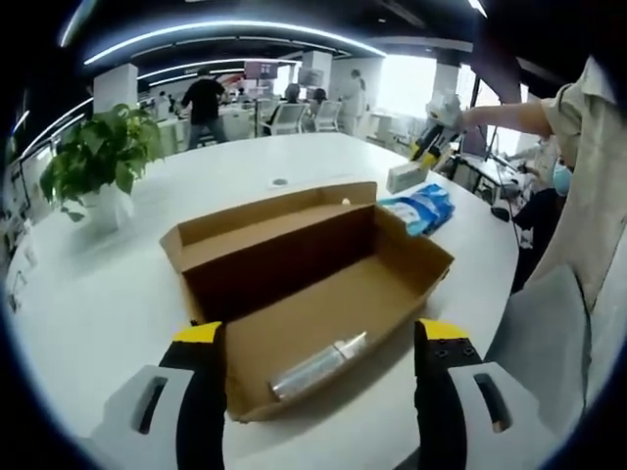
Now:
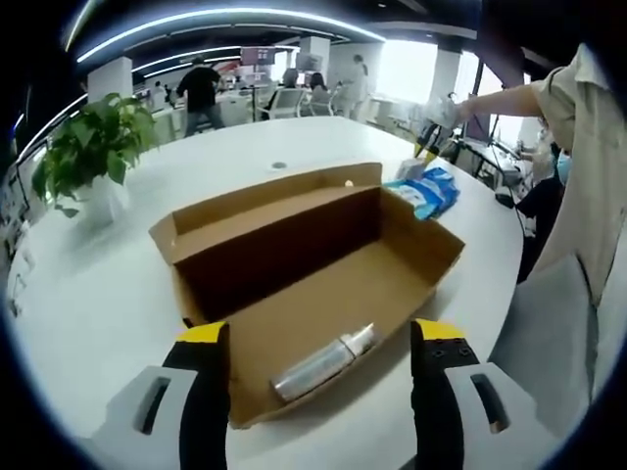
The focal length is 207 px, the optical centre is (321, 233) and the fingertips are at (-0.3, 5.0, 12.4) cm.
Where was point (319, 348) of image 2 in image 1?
[315, 353]
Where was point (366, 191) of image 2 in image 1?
[361, 209]
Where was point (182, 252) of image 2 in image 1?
[189, 261]
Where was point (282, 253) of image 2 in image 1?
[282, 265]
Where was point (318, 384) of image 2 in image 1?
[314, 386]
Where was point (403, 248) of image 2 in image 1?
[395, 262]
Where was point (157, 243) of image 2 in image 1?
[166, 252]
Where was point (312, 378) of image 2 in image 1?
[308, 380]
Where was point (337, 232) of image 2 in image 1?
[333, 247]
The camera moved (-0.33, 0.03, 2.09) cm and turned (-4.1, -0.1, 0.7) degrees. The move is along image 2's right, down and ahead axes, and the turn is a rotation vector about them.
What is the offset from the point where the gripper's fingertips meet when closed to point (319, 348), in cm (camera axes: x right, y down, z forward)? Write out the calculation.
Match in image 1: (315, 353)
Lens distortion: too large to triangulate
Depth ≈ 19.7 cm
Right of the camera ≈ -0.2 cm
Down from the camera ≈ 12.3 cm
From the fingertips = (right, down, depth) − fingertips = (-0.2, 12.3, 19.7) − (-0.3, 5.0, 12.4) = (0.1, 7.3, 7.3) cm
Between the fingers? no
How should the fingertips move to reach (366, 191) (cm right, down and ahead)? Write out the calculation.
Match in image 1: (361, 209)
Lens distortion: small
With the camera's turn undone = (361, 209) rotated by (4.1, 0.1, -0.7) degrees = (361, 193)
Parallax in x = 361 − 366 = -5 px, too small to triangulate
Depth ≈ 28.2 cm
Right of the camera ≈ 6.4 cm
Down from the camera ≈ -5.9 cm
From the fingertips = (right, down, depth) − fingertips = (6.4, -5.9, 28.2) − (-0.3, 5.0, 12.4) = (6.7, -10.9, 15.8) cm
Between the fingers? no
